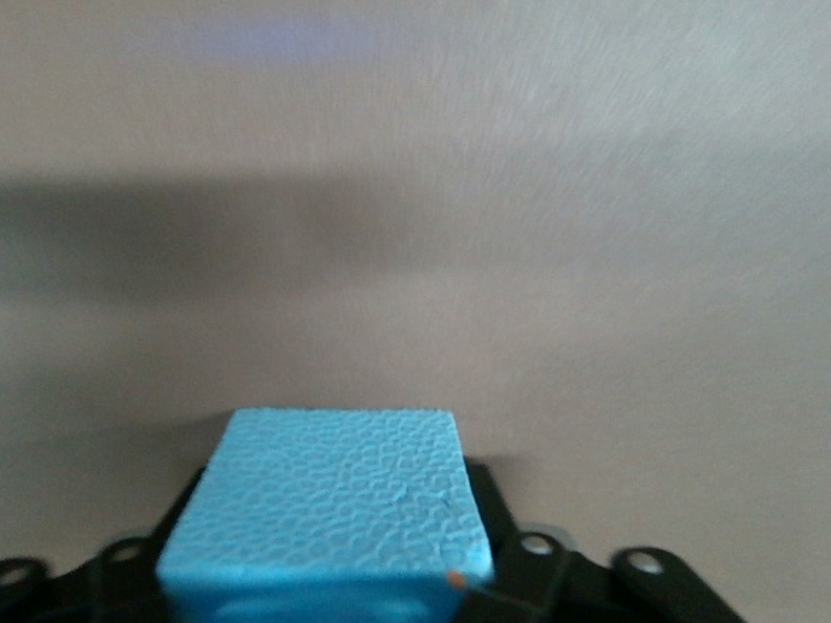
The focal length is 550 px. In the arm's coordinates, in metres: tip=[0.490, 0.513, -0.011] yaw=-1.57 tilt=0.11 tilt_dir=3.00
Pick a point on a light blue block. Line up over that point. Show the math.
Light blue block: at (326, 515)
Going straight down, the gripper lands at: (345, 484)
Gap right in the image ≈ 0.000 m
Gap up in the image ≈ 0.027 m (measured parallel to the ground, though from here the point appears below the landing spot)
Image right, in the arm's axes = (cos(yaw), sin(yaw)) = (cos(-1.57), sin(-1.57)) = (0.001, -1.000)
Image up, in the arm's axes = (-sin(yaw), cos(yaw)) = (1.000, 0.001)
Move = gap right × image right + gap up × image up = 0.000 × (0.001, -1.000) + 0.027 × (1.000, 0.001) = (0.027, 0.000) m
New position = tip + move = (0.490, 0.513) + (0.027, 0.000) = (0.517, 0.513) m
Distance to move = √(0.027² + 0.000²) = 0.027 m
Lined up to begin with (within 0.02 m)? 0.027 ≥ 0.02, so no
